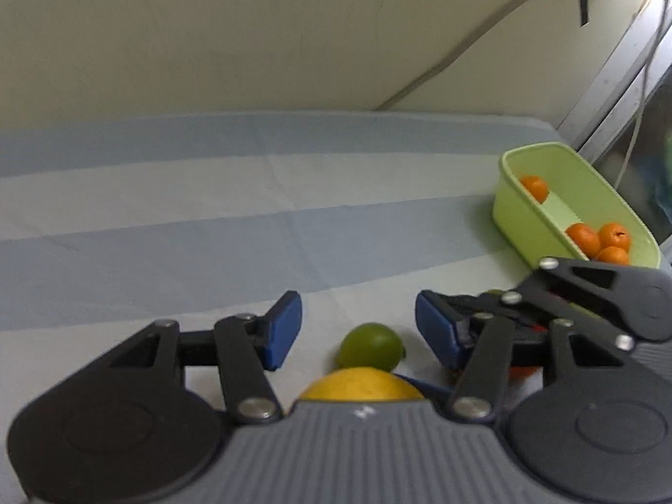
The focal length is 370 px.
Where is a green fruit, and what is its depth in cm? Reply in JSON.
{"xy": [370, 345], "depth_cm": 15.2}
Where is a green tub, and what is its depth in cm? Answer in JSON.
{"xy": [531, 220], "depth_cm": 26.2}
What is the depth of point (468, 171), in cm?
35.6
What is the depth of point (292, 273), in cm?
20.7
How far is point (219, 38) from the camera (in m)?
0.24
